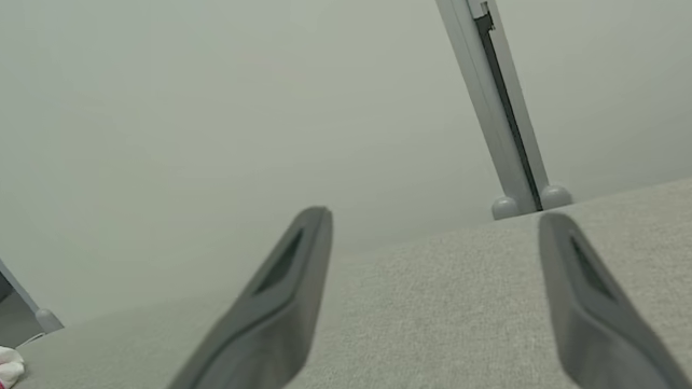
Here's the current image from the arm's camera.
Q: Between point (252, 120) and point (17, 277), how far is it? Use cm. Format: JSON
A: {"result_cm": 67.6}
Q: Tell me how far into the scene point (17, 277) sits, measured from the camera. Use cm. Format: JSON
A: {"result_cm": 114.0}
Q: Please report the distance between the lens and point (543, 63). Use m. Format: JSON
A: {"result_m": 0.608}
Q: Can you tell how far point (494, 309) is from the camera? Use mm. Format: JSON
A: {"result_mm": 314}
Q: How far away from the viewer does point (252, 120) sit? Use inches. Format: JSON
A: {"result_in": 30.8}
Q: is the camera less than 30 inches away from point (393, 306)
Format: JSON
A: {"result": true}
